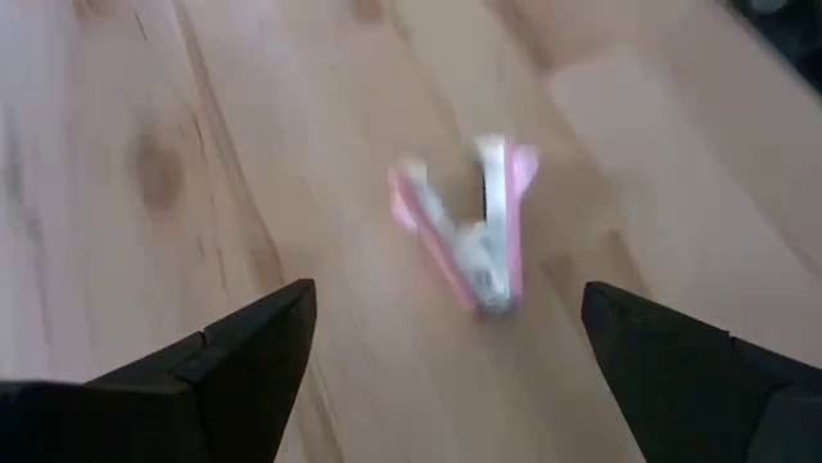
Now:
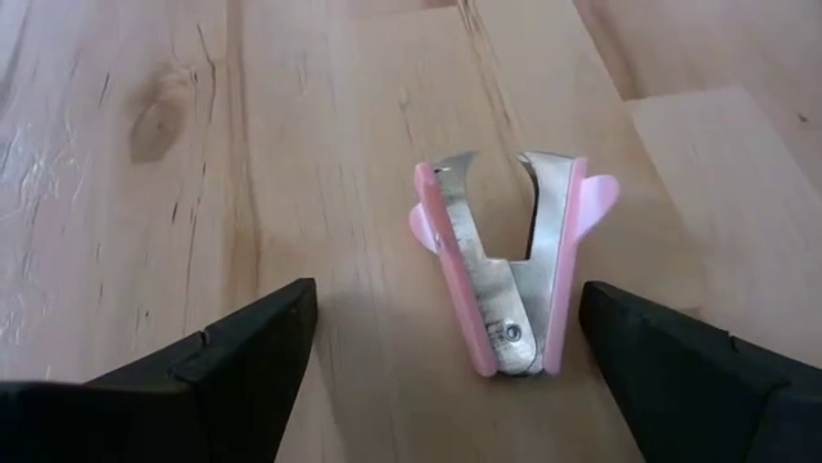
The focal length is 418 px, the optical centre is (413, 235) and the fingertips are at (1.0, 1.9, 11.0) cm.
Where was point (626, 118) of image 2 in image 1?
[543, 93]
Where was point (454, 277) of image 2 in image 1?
[433, 244]
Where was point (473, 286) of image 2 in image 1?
[449, 248]
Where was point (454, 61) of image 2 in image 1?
[394, 70]
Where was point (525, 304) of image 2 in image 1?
[490, 254]
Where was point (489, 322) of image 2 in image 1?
[466, 273]
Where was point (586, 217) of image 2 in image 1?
[521, 181]
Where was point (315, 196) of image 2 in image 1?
[310, 206]
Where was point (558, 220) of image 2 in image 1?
[501, 185]
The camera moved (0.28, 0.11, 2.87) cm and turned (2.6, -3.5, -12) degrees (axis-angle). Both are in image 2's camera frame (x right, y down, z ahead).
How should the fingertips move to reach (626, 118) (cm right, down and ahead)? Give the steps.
Same point in image 1: (543, 93)
Lens distortion: small
Without the rotation = (543, 93) rotated by (-2.6, 3.5, 12) degrees = (595, 144)
Parallax in x = 595 − 626 = -31 px
Pixels from centre = 595 − 413 = 182 px
Depth = (focal length × move right − pixels from centre × move ahead) / parallax = (418 × 0.28 − 182 × 2.87) / (-31) = (117.04 − 522.34) / (-31) = -405.3 / (-31) = 13.1 cm
Right of the camera = (x − centre x) × depth / focal length = (626 − 413) × 13.1 / 418 = 6.7 cm
Down from the camera = (y − centre y) × depth / focal length = (118 − 235) × 13.1 / 418 = -3.7 cm
From the fingertips = (right, down, depth) − fingertips = (6.7, -3.7, 13.1) − (1.0, 1.9, 11.0) = (5.7, -5.6, 2.1) cm
Is that point where the fingertips would close? no
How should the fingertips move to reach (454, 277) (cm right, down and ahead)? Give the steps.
Same point in image 1: (433, 244)
Lens distortion: small
Without the rotation = (433, 244) rotated by (-2.6, 3.5, 12) degrees = (454, 270)
Parallax in y = 270 − 277 = -7 px, too small to triangulate
Estimated depth ≈ 9.5 cm
Right of the camera = (x − centre x) × depth / focal length = (454 − 413) × 9.5 / 418 = 0.9 cm
Down from the camera = (y − centre y) × depth / focal length = (277 − 235) × 9.5 / 418 = 1.0 cm
From the fingertips = (right, down, depth) − fingertips = (0.9, 1.0, 9.5) − (1.0, 1.9, 11.0) = (-0.1, -0.9, -1.5) cm
Is that point where the fingertips would close? maybe
